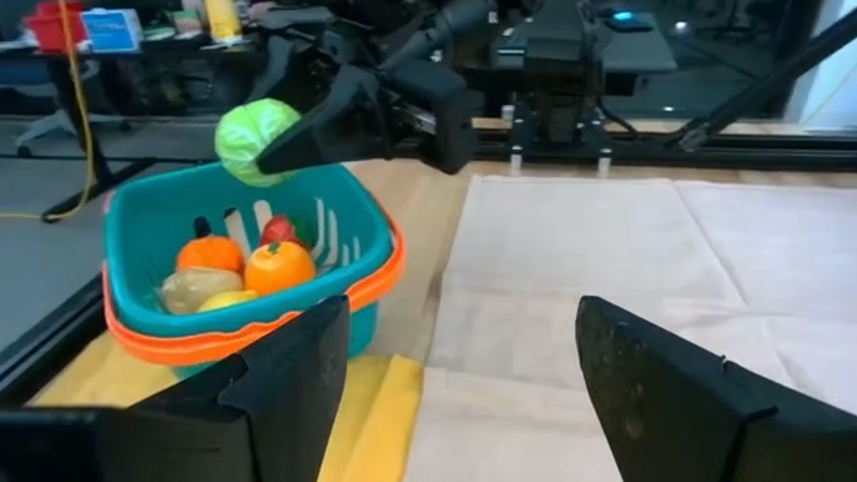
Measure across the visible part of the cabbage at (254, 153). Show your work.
Physical size ≈ 5.0 cm
Endpoints: (251, 185), (260, 100)
Apparent size = √((260 − 251)² + (185 − 100)²) = 85 px
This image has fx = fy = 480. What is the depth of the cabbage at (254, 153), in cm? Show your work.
Distance from the camera = focal length × physical size ÷ apparent size = 480 × 5.0 ÷ 85 = 28.2 cm
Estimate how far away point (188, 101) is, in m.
3.341
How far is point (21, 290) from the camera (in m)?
1.803
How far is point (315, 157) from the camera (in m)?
0.276
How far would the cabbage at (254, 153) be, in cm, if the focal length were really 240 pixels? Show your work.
Distance from the camera = focal length × physical size ÷ apparent size = 240 × 5.0 ÷ 85 = 14.1 cm
